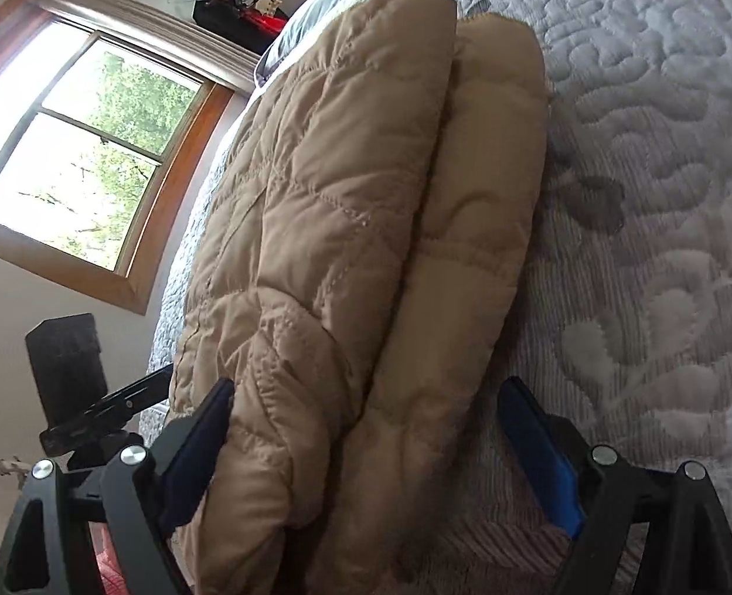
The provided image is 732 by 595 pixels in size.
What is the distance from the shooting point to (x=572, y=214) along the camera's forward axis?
0.389 feet

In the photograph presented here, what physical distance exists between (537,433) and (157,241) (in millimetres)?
1787

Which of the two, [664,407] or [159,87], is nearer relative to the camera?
[664,407]

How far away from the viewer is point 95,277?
128.3cm

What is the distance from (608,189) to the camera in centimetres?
10.8

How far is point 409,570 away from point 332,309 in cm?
12.2

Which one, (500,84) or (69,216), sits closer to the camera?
(500,84)

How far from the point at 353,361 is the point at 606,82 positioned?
0.158m

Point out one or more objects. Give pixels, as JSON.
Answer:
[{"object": "window", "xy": [58, 155]}]

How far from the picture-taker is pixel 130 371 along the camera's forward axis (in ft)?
4.351

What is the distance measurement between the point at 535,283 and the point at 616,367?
0.046 metres

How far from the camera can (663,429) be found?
7.5 cm

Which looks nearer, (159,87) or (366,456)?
(366,456)

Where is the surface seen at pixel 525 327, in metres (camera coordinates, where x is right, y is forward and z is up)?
(0.059, 0.124, -0.011)

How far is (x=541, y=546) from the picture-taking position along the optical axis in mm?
90

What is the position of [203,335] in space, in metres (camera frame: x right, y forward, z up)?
(-0.069, 0.141, -0.016)

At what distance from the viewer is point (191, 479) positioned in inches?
3.02

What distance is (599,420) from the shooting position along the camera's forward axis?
9.2cm
